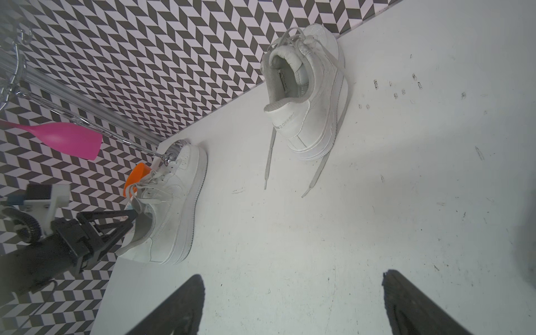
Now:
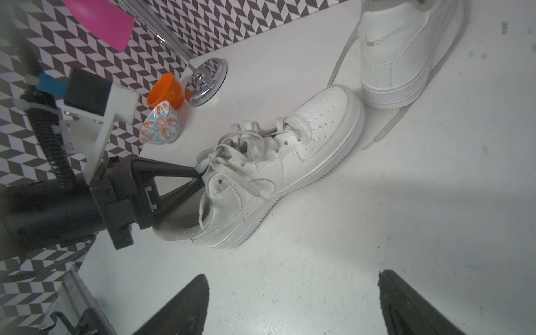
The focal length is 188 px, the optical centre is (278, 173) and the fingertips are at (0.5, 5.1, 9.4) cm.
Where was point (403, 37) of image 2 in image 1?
[296, 120]
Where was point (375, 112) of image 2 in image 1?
[306, 164]
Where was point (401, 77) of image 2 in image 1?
[310, 140]
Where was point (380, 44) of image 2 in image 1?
[283, 127]
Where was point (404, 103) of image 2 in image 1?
[323, 153]
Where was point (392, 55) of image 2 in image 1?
[294, 131]
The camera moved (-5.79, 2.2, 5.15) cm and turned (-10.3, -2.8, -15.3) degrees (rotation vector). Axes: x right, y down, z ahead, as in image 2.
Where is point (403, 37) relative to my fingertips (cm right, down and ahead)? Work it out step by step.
Match in image 1: (296, 120)
Lens distortion: small
Corrected for the turn = (296, 120) rotated by (10.3, 2.8, 15.3) degrees = (326, 90)
Parallax in x = 326 - 403 = -77 px
Pixels from centre = 326 - 278 = 48 px
Depth = (focal length * move right - pixels from centre * move ahead) / parallax = (188 * (-5.79) - 48 * 5.15) / (-77) = (-1088.52 - 247.2) / (-77) = -1335.72 / (-77) = 17.3 cm
Right of the camera ~ 11.5 cm
Down from the camera ~ -11.8 cm
From the fingertips = (right, down, depth) - fingertips = (11.5, -11.8, 17.3) - (0.5, 5.1, 9.4) = (11.0, -16.9, 7.9) cm
Between the fingers? no
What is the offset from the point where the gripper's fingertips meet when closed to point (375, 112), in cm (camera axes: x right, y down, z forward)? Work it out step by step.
Match in image 1: (306, 164)
Lens distortion: small
Corrected for the turn = (306, 164) rotated by (10.3, 2.8, 15.3) degrees = (322, 139)
Parallax in x = 322 - 375 = -53 px
Pixels from centre = 322 - 278 = 44 px
Depth = (focal length * move right - pixels from centre * move ahead) / parallax = (188 * (-5.79) - 44 * 5.15) / (-53) = (-1088.52 - 226.6) / (-53) = -1315.12 / (-53) = 24.8 cm
Right of the camera ~ 12.7 cm
Down from the camera ~ -7.6 cm
From the fingertips = (right, down, depth) - fingertips = (12.7, -7.6, 24.8) - (0.5, 5.1, 9.4) = (12.2, -12.7, 15.4) cm
Between the fingers? no
